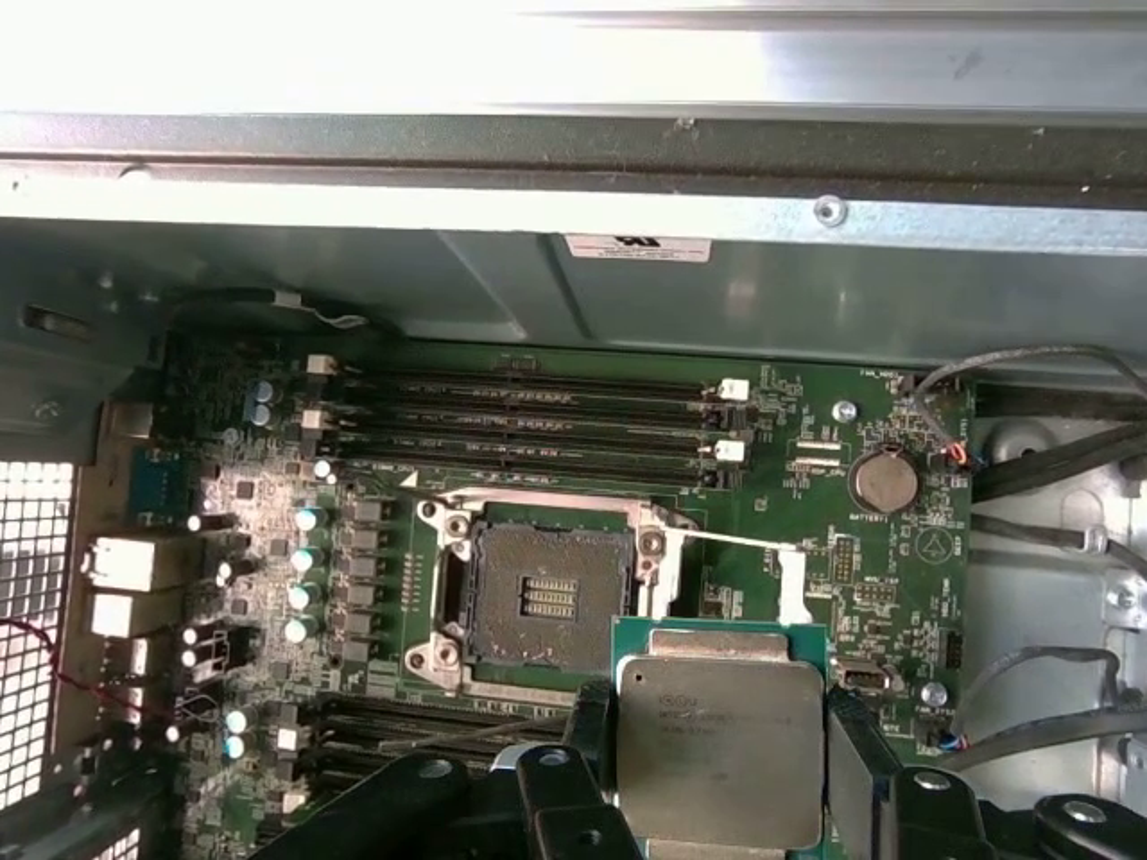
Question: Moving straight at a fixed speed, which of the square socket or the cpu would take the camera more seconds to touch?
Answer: the square socket

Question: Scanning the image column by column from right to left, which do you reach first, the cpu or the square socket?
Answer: the cpu

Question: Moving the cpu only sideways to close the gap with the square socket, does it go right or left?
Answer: left

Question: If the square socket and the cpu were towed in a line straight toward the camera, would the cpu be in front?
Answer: yes

